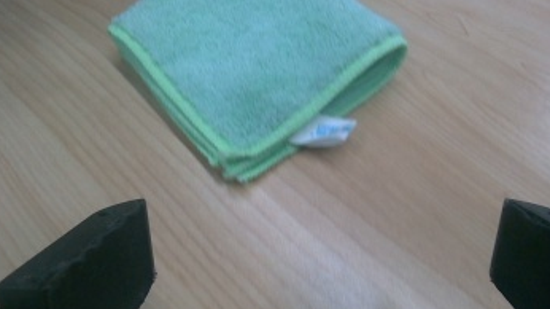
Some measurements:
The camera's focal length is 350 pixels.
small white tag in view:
yes
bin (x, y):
bin not visible
